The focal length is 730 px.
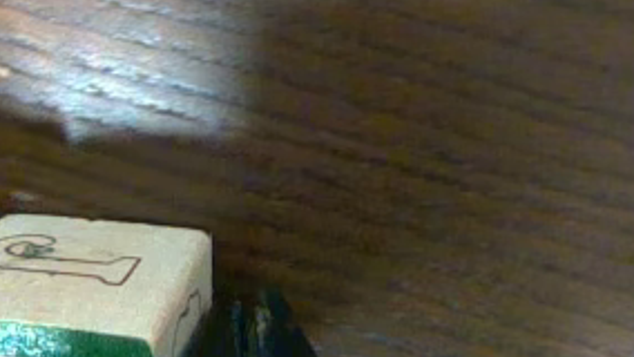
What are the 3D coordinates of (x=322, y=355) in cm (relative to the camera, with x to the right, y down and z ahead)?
(0.0, 2.3, 10.1)

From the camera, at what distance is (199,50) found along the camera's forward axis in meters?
0.091

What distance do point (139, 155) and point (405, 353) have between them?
0.143ft

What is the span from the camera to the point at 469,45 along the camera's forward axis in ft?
0.294

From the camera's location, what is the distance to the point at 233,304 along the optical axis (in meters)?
0.091

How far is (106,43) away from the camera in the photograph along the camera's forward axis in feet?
0.296

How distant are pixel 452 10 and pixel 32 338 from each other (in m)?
0.060

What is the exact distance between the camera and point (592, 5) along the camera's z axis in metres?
0.088

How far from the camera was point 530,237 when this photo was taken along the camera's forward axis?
9.6 centimetres

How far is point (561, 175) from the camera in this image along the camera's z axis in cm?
9.3

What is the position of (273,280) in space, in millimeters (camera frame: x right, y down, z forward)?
(-6, 13, 98)

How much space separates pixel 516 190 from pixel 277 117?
0.031 meters

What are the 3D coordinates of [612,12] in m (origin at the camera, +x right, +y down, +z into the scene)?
(0.035, -0.020, 0.088)

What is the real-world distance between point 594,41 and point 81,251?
66mm

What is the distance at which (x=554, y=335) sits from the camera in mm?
99

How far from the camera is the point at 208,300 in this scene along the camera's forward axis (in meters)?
0.093

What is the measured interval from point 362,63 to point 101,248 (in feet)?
0.128
